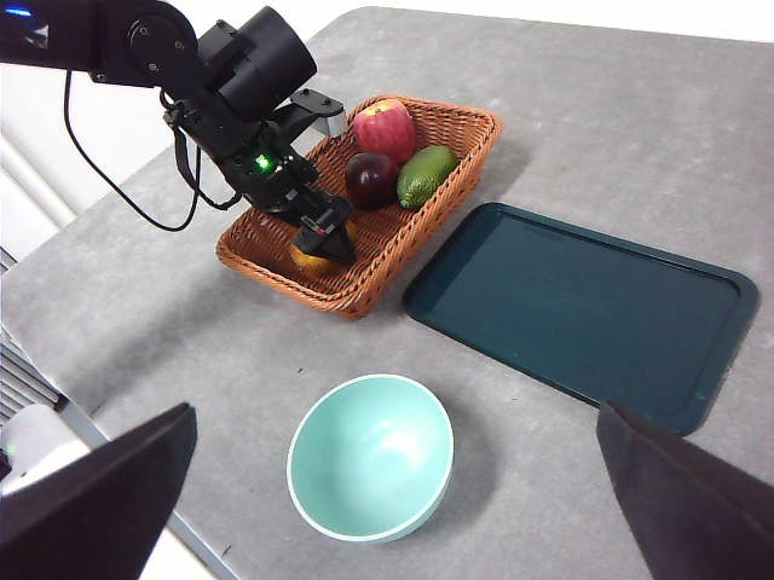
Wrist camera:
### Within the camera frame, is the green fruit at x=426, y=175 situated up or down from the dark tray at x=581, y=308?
Up.

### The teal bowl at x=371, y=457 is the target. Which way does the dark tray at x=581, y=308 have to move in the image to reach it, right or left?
Left.

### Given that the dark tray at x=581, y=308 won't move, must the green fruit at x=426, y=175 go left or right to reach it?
Right.

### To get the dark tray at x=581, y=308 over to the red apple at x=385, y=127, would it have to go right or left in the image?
Left.

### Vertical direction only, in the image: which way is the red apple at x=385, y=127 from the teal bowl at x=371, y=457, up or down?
Up.

